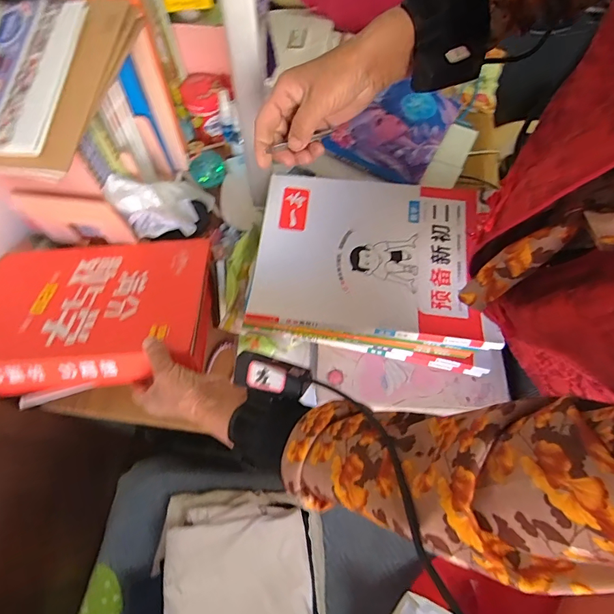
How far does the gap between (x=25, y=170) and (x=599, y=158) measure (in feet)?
1.611

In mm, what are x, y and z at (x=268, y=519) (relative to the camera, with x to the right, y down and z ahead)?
(-58, 316, 597)

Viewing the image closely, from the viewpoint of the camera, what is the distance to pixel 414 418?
33.4cm

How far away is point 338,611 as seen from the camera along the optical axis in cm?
64.2

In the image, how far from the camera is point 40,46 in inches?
17.36

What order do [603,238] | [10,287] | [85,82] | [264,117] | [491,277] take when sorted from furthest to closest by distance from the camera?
[10,287], [85,82], [264,117], [491,277], [603,238]

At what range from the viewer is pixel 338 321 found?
46.4 centimetres

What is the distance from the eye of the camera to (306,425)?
13.02 inches

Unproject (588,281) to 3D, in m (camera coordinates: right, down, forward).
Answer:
(0.178, -0.016, 0.253)

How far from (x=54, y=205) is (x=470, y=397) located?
61.1 cm

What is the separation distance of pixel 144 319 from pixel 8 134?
0.763ft

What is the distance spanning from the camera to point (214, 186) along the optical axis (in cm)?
68.7

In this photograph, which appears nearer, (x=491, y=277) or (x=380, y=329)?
(x=491, y=277)

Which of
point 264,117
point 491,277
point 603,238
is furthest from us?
point 264,117

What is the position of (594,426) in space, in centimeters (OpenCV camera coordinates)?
(14.8, 6.2, 20.6)

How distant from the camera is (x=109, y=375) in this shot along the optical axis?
461mm

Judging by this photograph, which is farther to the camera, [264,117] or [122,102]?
[122,102]

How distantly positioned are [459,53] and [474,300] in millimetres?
233

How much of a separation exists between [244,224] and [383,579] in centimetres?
62.6

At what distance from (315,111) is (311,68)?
3.7 cm

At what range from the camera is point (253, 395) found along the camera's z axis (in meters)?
0.370

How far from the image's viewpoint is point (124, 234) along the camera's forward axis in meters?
0.605

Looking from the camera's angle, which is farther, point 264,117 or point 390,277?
point 390,277
